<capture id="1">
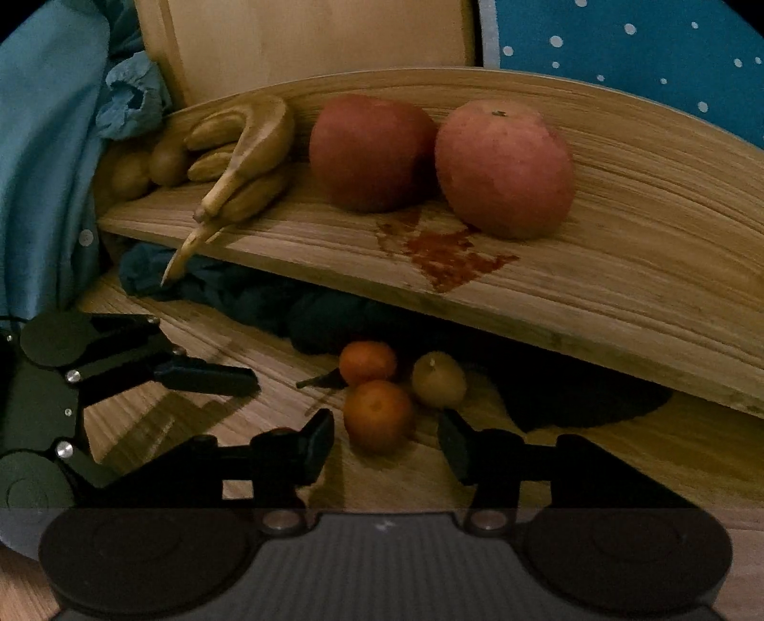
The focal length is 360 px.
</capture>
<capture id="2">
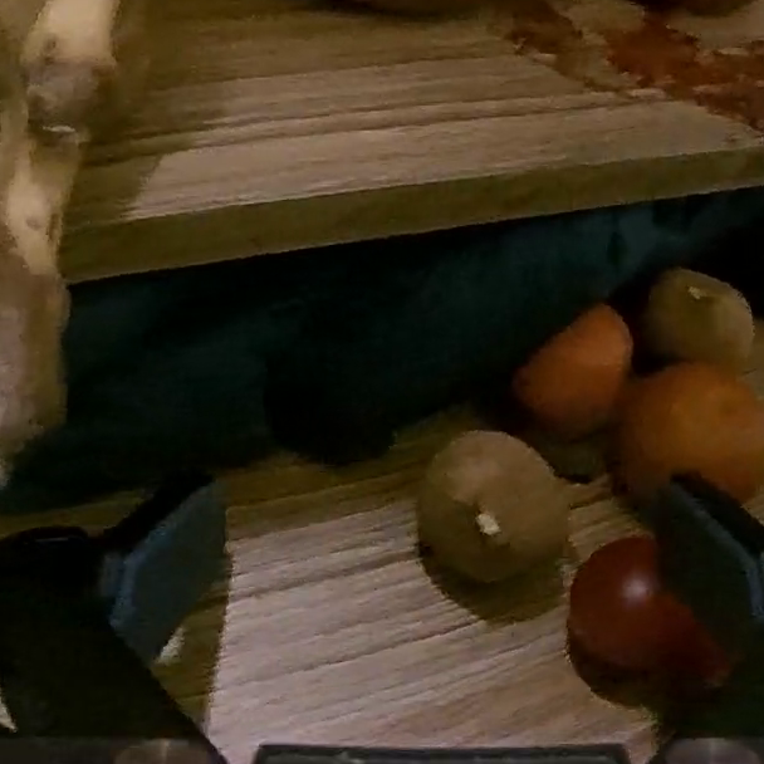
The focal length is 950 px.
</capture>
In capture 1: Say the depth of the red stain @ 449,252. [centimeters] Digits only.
14.6
